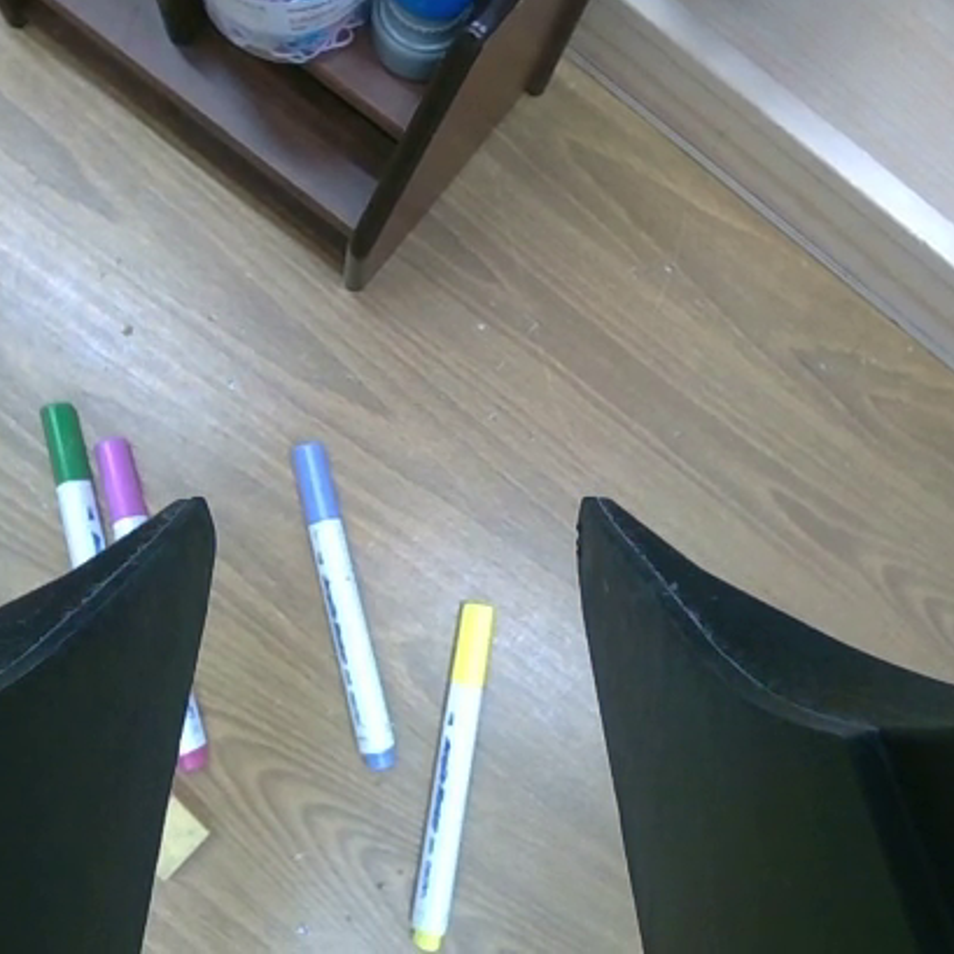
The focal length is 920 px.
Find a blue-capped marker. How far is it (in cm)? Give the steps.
Location: (311, 463)
Edge pixels: (304, 443), (382, 768)
Apparent size = √((382 - 304)² + (768 - 443)²) = 334 px
Actual size ≈ 12.3 cm
Distance from the camera = focal length × actual size / apparent size = 920 × 12.3 / 334 = 33.9 cm
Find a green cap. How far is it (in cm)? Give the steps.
Location: (61, 423)
Edge pixels: (56, 405), (74, 479)
Apparent size = √((74 - 56)² + (479 - 405)²) = 76 px
Actual size ≈ 2.9 cm
Distance from the camera = focal length × actual size / apparent size = 920 × 2.9 / 76 = 35.1 cm
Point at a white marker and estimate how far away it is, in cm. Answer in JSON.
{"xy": [477, 616], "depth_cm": 35.0}
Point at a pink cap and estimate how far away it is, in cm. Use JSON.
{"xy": [113, 453], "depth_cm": 33.9}
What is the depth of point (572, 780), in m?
0.350
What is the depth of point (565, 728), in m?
0.353
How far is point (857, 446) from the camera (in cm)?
39.4
